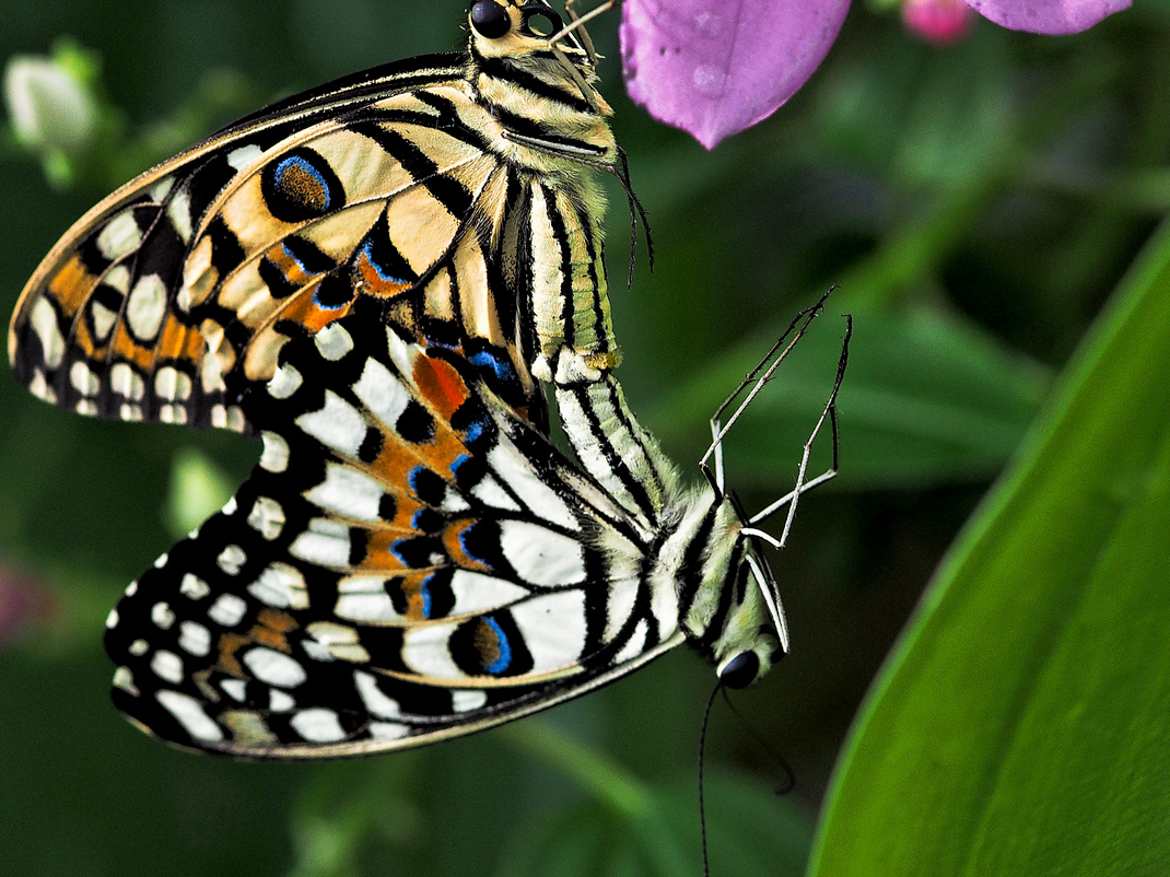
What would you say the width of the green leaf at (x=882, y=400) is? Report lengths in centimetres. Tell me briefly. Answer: Edge to edge, the green leaf at (x=882, y=400) spans 1.7 centimetres.
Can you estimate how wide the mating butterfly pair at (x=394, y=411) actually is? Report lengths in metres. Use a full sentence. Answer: The real-world width of the mating butterfly pair at (x=394, y=411) is close to 0.051 metres.
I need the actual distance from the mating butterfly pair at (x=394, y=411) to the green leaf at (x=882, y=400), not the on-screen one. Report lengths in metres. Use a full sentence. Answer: The distance from the mating butterfly pair at (x=394, y=411) to the green leaf at (x=882, y=400) is 0.067 metres.
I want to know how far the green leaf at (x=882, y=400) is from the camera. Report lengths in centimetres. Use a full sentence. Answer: Seen from the camera, the green leaf at (x=882, y=400) lies at a depth of 21.2 centimetres.
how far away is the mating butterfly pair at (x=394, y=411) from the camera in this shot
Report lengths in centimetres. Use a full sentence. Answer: In camera coordinates, the mating butterfly pair at (x=394, y=411) has a depth of 16.4 centimetres.
